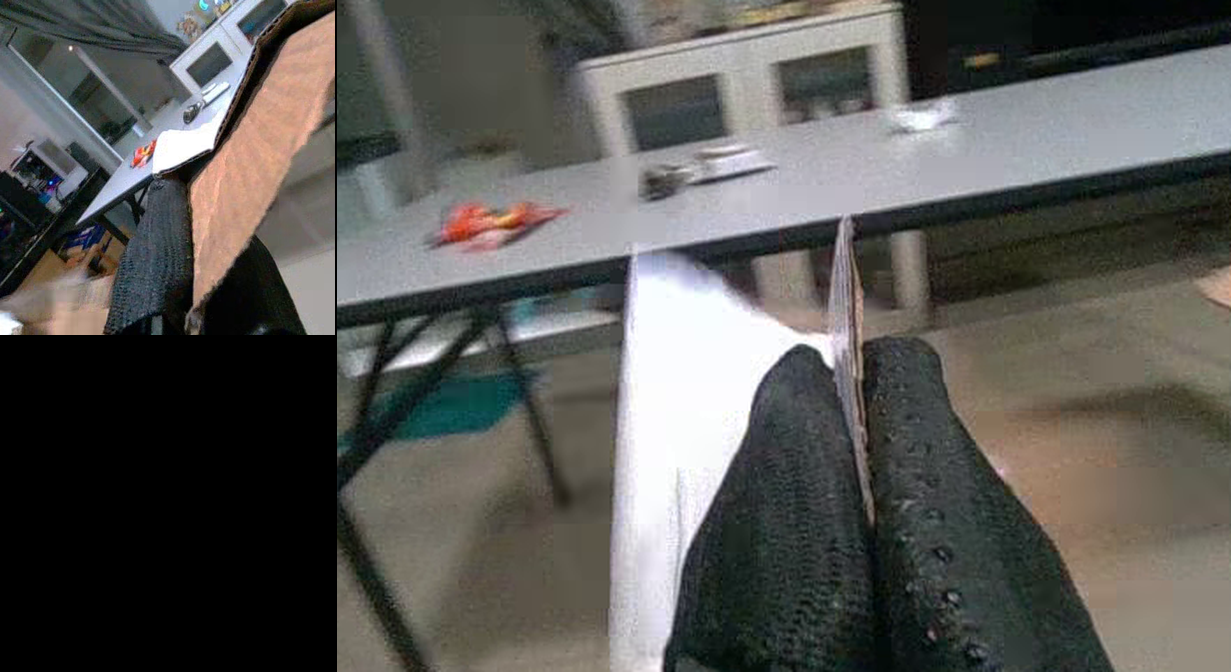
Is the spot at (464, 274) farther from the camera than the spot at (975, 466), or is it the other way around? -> The spot at (464, 274)
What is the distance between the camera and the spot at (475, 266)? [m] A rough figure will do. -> 0.79 m
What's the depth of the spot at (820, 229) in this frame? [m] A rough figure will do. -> 0.71 m
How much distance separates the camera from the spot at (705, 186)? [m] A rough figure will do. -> 0.95 m
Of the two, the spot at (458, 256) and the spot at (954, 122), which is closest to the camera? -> The spot at (458, 256)
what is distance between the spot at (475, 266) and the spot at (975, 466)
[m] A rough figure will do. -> 0.81 m
